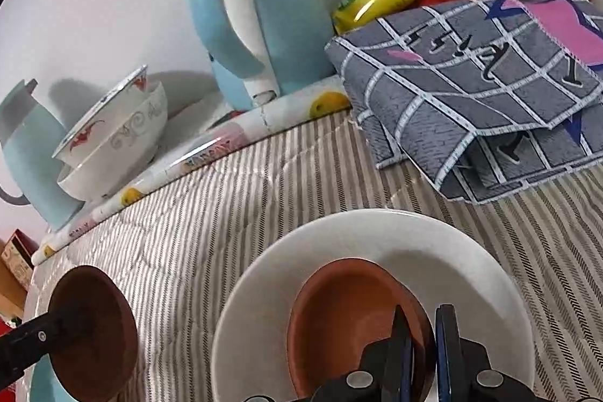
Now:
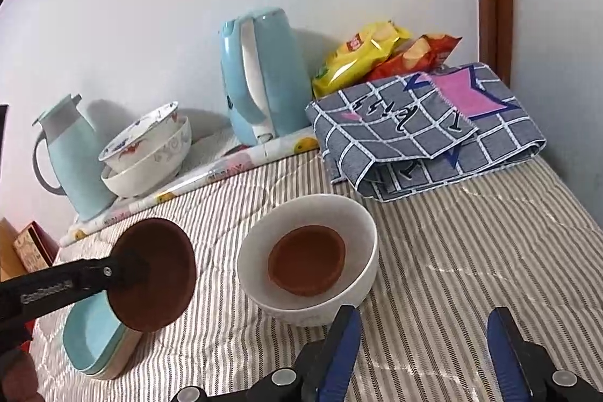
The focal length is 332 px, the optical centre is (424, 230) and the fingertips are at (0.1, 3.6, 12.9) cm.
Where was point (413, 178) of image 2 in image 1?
[522, 160]
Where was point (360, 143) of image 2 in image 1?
[436, 99]
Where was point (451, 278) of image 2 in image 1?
out of view
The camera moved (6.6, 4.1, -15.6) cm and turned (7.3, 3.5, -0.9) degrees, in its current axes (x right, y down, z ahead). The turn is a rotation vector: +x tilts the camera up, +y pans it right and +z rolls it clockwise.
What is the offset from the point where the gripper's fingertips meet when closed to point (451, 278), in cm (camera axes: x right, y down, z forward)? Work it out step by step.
Same point in image 1: out of view, so can't triangulate
Depth by eye: about 29.9 cm
Right of the camera = (x - centre x) * depth / focal length = (451 - 424) * 29.9 / 332 = 2.4 cm
Down from the camera = (y - centre y) * depth / focal length = (278 - 230) * 29.9 / 332 = 4.3 cm
Offset = (right, down, depth) - fingertips = (2.4, 4.3, 29.9) - (0.1, 3.6, 12.9) = (2.3, 0.7, 17.0) cm
Between the fingers? no
